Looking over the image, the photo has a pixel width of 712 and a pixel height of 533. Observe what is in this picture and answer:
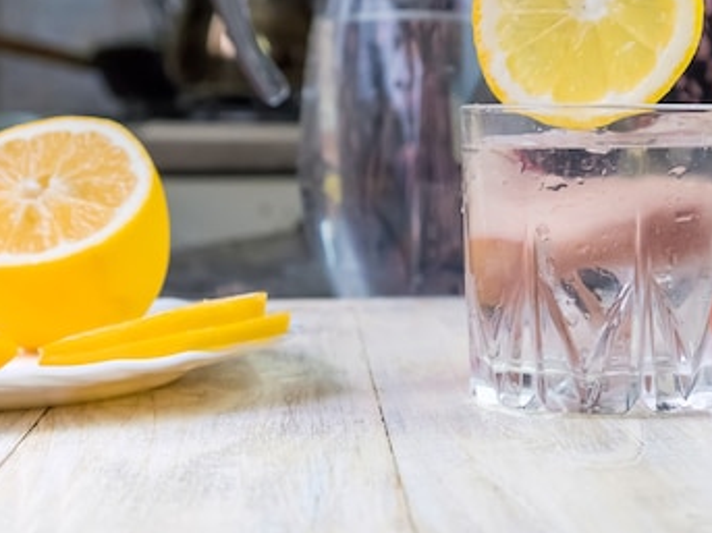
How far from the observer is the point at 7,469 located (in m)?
0.51

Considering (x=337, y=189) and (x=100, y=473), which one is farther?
(x=337, y=189)

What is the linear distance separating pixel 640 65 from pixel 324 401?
19cm

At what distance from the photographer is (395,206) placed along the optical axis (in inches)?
40.2

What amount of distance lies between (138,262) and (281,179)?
5.60ft

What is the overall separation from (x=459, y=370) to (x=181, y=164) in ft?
5.57

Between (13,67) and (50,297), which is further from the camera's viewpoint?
(13,67)

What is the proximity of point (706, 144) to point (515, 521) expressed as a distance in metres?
0.22

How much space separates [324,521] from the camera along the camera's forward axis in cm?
43

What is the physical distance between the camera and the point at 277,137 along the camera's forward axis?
7.90 ft

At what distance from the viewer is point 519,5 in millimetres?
630

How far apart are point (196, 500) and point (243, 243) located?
1.20m

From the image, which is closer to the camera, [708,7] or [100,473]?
[100,473]

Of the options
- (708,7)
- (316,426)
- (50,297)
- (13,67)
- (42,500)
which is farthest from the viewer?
(13,67)

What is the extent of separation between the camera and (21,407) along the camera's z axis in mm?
607

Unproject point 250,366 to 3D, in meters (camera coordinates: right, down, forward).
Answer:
(-0.05, 0.05, 0.72)

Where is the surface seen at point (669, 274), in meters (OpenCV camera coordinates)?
(0.13, 0.00, 0.60)

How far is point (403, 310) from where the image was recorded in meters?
0.92

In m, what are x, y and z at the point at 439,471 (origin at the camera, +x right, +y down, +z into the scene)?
(0.03, 0.07, 0.49)

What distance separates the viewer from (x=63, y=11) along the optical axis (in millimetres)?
3097

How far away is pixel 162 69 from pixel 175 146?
1.66 ft

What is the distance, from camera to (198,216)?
2.38 m

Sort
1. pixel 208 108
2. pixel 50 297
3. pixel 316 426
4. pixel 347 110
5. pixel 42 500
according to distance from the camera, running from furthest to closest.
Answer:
pixel 208 108 > pixel 347 110 > pixel 50 297 > pixel 316 426 > pixel 42 500
